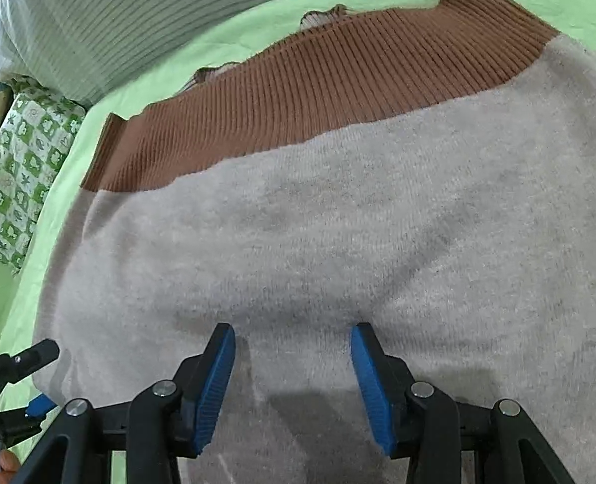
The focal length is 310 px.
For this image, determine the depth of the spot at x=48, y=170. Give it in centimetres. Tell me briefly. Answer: Along the camera's viewing axis, the spot at x=48, y=170 is 41.2 centimetres out.
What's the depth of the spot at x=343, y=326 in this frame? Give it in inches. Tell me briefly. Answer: The spot at x=343, y=326 appears at a camera distance of 4.7 inches.
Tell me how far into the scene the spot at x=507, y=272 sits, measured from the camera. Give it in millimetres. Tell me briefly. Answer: The spot at x=507, y=272 has a depth from the camera of 100 millimetres.
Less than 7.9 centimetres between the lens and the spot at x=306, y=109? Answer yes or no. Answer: No.
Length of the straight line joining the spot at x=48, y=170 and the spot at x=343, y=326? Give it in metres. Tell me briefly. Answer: The distance of the spot at x=48, y=170 from the spot at x=343, y=326 is about 0.580 metres.
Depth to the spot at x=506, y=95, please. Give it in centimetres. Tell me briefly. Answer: The spot at x=506, y=95 lies at roughly 12.1 centimetres from the camera.
